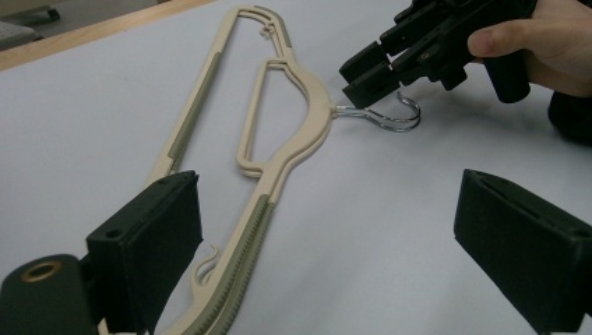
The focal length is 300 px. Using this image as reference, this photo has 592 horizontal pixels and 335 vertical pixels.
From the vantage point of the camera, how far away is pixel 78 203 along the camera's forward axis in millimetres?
203

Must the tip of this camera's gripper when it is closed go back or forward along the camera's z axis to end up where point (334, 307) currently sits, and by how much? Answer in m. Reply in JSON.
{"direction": "forward", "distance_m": 0.050}

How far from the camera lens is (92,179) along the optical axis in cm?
21.7

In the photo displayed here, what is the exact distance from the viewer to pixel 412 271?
7.03 inches

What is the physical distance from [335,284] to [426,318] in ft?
0.167

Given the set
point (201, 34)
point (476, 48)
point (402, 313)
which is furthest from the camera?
point (201, 34)

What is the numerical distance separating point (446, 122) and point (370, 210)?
0.412 ft

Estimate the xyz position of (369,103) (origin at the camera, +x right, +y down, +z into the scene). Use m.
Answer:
(0.059, -0.052, 0.246)

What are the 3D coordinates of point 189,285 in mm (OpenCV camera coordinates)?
(-60, 66, 169)

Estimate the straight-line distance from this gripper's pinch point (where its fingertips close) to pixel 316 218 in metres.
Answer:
0.092

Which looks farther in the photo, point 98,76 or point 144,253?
point 98,76

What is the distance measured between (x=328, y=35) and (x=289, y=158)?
8.50 inches

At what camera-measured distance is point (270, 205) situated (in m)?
0.201

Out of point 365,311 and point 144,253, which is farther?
point 365,311

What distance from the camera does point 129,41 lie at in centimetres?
34.9

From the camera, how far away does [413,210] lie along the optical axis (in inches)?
8.16

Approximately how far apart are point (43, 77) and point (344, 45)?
317 mm

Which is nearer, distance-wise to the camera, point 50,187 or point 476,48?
point 476,48

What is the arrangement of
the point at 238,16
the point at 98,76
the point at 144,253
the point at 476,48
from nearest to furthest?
the point at 144,253, the point at 476,48, the point at 98,76, the point at 238,16

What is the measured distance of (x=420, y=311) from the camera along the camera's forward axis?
16.3 centimetres

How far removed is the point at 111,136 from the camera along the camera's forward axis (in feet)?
0.809

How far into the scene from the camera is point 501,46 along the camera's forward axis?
188mm

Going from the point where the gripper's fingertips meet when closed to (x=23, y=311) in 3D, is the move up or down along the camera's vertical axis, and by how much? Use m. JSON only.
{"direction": "down", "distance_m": 0.017}

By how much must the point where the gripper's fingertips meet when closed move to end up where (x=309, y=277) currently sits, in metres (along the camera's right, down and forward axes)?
(-0.002, 0.056, 0.061)

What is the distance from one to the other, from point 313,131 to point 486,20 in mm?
136

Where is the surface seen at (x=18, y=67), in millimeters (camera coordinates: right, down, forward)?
(-284, -102, 308)

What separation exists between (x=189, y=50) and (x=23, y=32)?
1.613 metres
